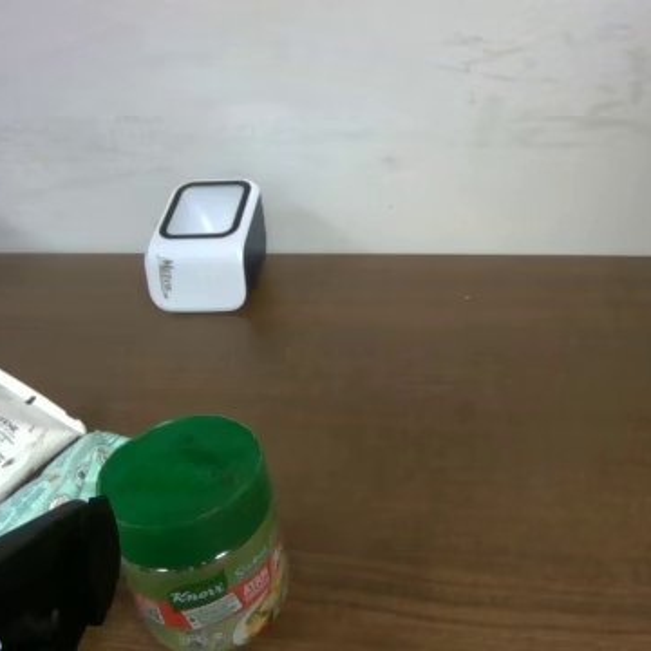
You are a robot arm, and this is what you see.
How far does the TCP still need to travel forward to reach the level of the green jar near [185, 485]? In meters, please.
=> Looks like 0.109 m.
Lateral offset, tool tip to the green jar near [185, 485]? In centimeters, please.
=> Should be 8.1 cm left.
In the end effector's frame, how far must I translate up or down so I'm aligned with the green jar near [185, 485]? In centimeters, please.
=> It's 8.1 cm down.
